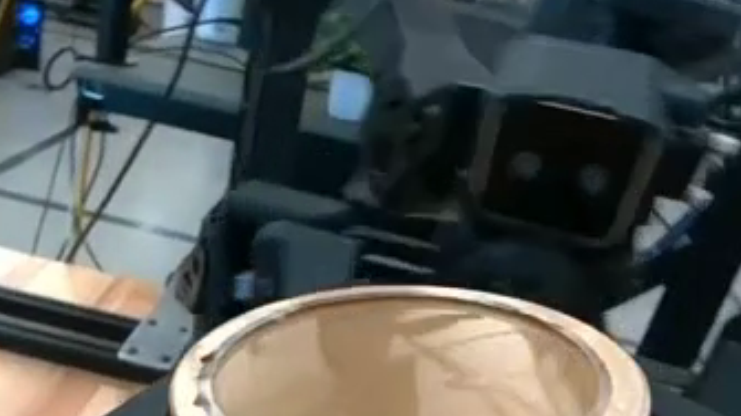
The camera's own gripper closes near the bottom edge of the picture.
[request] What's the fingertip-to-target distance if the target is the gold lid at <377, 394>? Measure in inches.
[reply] 0.8 inches.
